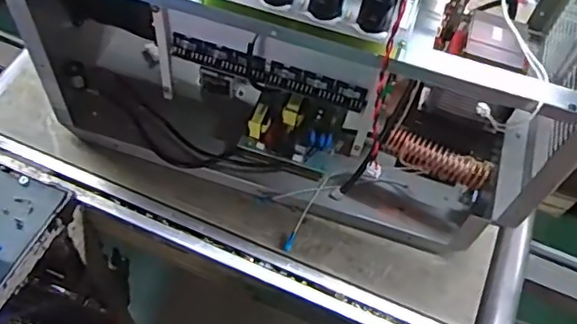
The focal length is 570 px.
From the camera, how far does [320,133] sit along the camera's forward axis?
0.722 m

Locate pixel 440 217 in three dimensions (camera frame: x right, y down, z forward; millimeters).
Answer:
(189, 71, 717)

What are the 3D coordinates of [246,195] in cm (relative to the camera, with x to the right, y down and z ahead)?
(-5.7, 4.5, 74.0)

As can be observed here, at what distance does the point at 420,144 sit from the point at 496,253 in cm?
20.9

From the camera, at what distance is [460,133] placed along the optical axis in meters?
0.729

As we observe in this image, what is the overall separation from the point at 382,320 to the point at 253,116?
294 mm

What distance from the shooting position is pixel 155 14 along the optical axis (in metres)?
0.670

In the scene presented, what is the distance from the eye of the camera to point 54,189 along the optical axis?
69.6cm

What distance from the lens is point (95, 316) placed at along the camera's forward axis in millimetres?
996

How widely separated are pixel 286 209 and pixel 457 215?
213mm

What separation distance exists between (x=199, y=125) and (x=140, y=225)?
16.6cm

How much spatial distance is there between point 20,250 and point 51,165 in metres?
0.127

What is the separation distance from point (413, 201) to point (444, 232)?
0.055 meters

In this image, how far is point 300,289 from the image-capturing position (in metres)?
0.684

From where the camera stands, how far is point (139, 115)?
30.14 inches

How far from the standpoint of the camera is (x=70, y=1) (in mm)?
695

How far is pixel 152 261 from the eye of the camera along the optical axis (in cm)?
120.4

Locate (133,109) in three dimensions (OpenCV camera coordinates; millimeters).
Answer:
(-209, -69, 763)
